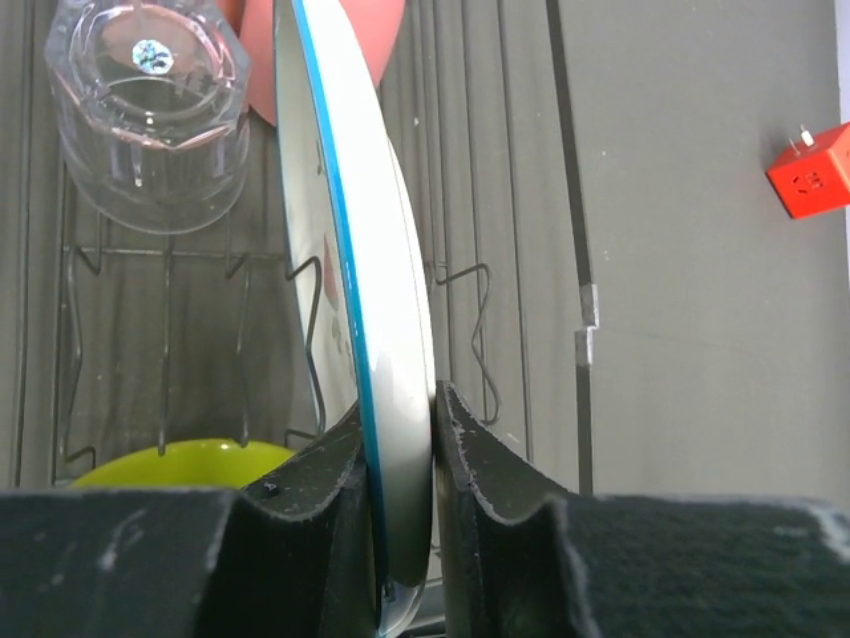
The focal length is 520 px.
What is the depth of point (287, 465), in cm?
8.7
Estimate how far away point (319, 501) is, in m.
0.070
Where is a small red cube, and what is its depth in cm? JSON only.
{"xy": [810, 176], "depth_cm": 49.0}
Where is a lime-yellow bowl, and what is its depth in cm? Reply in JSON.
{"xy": [202, 461], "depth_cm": 24.8}
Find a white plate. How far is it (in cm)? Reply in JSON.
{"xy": [347, 200], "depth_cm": 9.3}
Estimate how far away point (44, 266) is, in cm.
26.0
